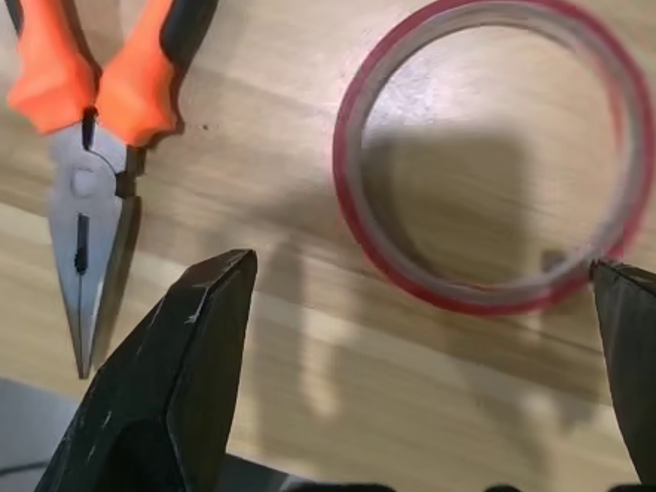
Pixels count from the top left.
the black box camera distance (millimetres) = no black box in this image
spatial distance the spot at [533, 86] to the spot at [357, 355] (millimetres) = 100
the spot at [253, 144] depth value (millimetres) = 184
